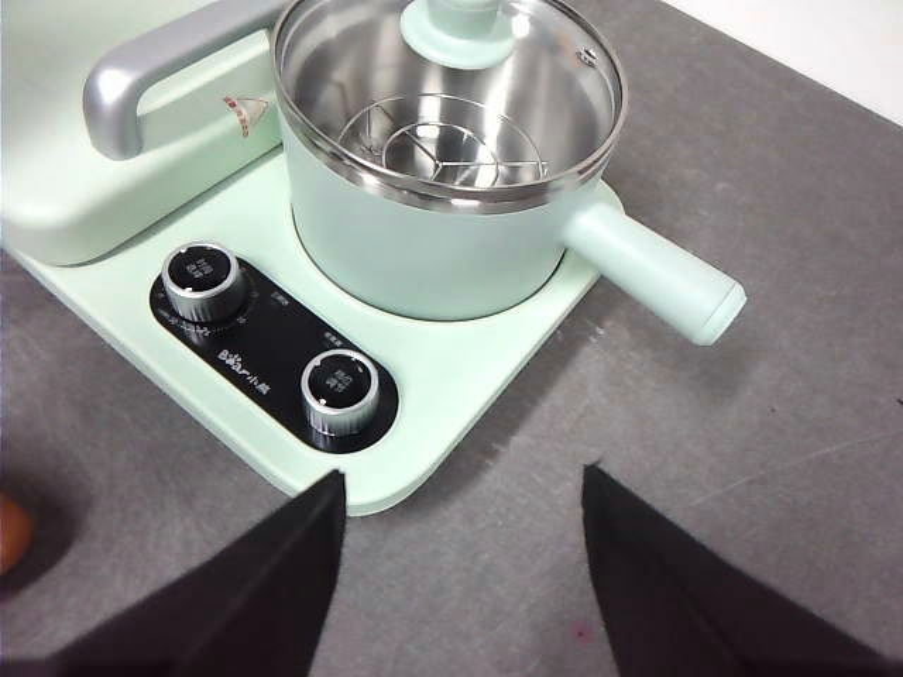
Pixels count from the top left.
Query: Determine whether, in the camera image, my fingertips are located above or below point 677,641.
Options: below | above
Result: above
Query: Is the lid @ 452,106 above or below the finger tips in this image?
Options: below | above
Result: above
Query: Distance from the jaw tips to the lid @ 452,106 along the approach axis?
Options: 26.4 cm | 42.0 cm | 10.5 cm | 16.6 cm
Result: 26.4 cm
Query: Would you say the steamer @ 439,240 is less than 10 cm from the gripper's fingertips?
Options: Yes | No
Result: No
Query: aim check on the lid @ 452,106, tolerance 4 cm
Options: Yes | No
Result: No
